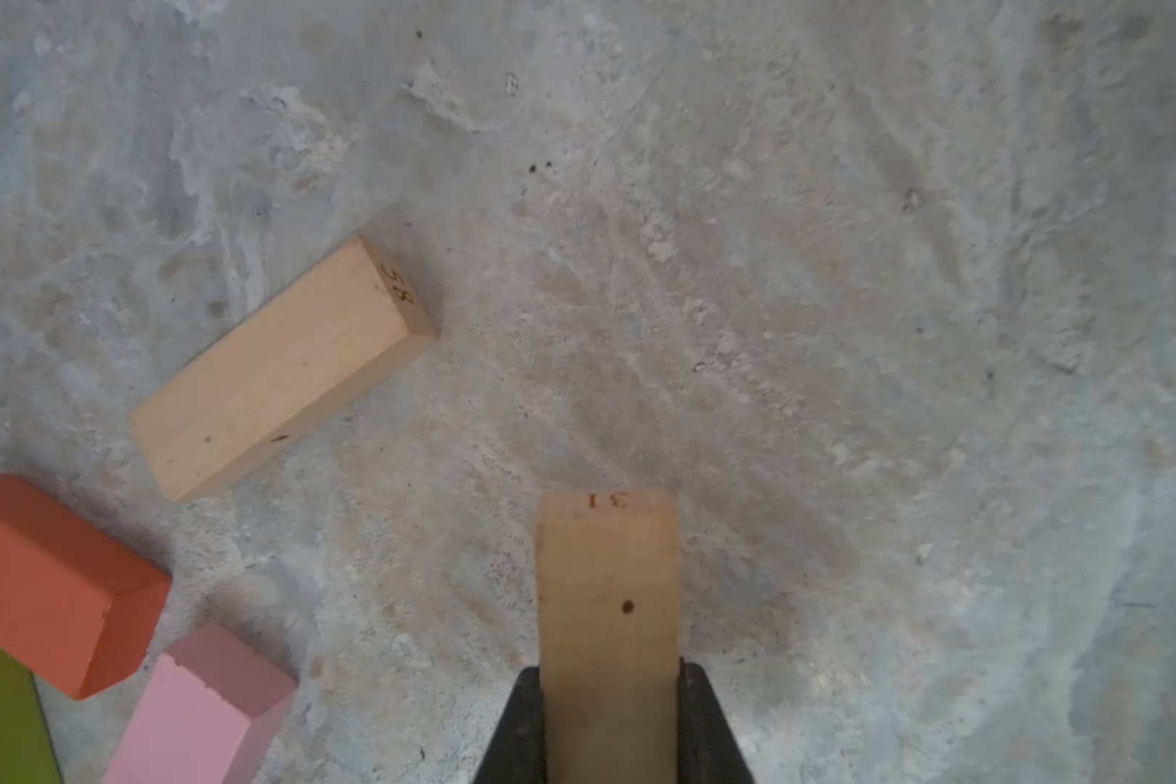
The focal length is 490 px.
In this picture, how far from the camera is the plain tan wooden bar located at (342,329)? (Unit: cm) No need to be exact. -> 11cm
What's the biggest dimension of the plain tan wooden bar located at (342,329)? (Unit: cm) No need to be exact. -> 8cm
